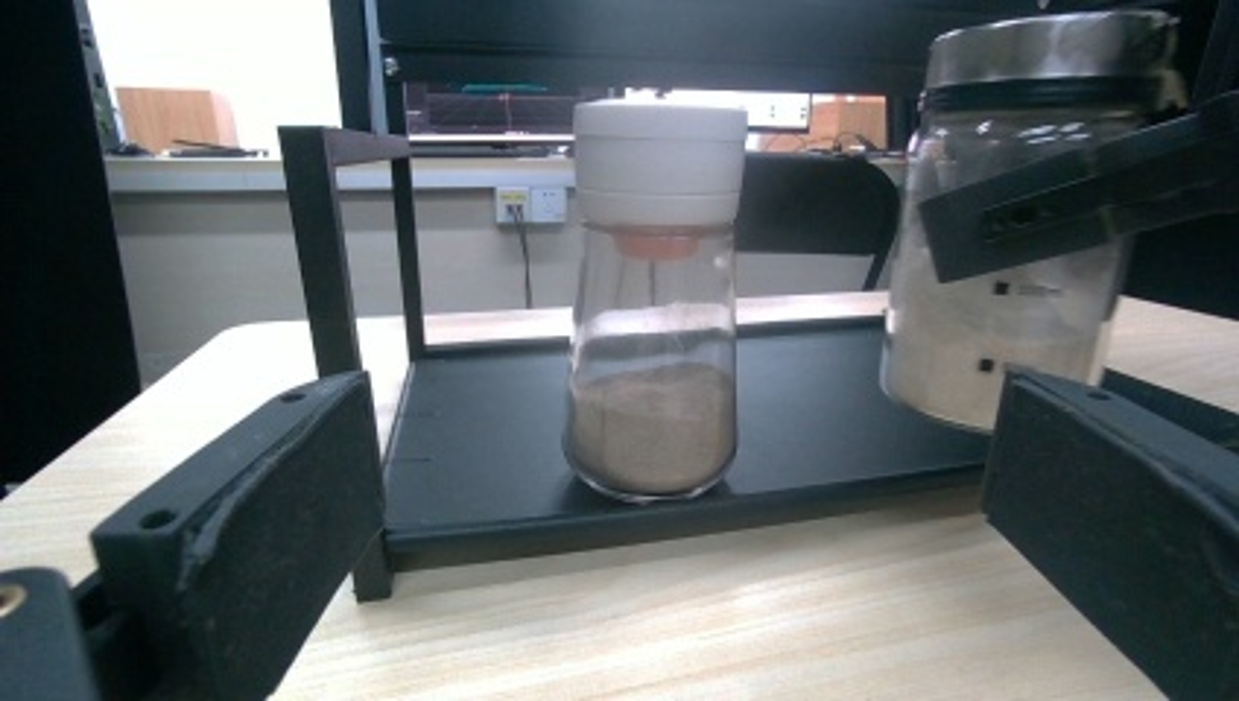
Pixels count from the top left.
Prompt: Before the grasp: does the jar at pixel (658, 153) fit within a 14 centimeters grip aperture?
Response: yep

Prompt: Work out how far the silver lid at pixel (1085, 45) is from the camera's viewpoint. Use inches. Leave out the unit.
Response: 6.9

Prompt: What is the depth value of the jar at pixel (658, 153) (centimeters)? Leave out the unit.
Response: 20.0

